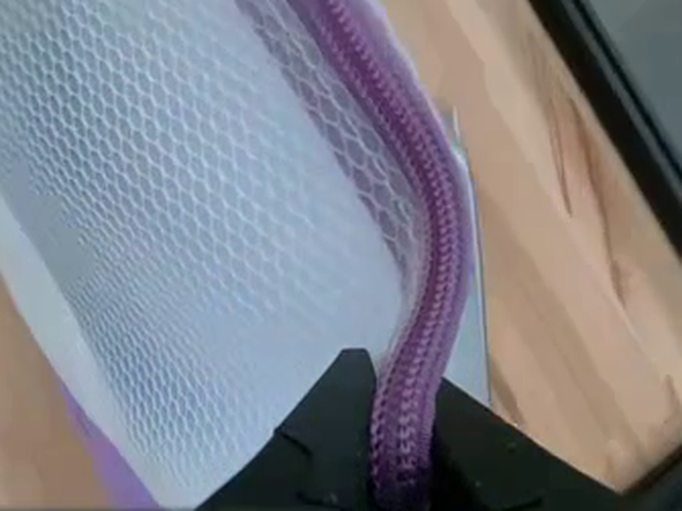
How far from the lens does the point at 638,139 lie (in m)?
0.39

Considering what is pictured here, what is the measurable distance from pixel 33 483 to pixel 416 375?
221 millimetres

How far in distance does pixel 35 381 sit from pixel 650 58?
183.1 centimetres

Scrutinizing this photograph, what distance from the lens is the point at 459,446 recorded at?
0.07m

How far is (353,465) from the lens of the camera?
66 millimetres

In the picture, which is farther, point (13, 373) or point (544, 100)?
point (544, 100)

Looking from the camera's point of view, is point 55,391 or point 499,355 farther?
point 499,355

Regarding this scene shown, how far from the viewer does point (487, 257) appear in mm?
346

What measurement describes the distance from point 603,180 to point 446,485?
1.150 ft

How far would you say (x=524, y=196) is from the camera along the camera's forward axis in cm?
36.4

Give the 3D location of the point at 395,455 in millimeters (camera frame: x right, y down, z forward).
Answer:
(6, 22, 74)

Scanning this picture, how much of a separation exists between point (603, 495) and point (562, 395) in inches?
11.54

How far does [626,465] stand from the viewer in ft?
1.11

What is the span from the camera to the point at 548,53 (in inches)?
15.62

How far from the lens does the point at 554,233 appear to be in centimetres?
36.3

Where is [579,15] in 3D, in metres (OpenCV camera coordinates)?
(0.141, -0.143, 0.398)

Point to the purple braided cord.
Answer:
[414,328]
